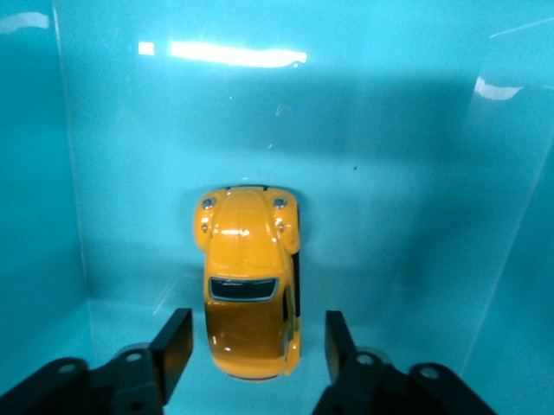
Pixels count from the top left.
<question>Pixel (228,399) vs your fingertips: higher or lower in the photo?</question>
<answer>lower</answer>
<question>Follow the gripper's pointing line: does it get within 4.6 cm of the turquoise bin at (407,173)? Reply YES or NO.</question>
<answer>NO</answer>
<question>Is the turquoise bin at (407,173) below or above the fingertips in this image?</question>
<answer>above</answer>
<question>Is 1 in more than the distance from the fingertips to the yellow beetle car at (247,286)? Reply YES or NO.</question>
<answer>NO</answer>
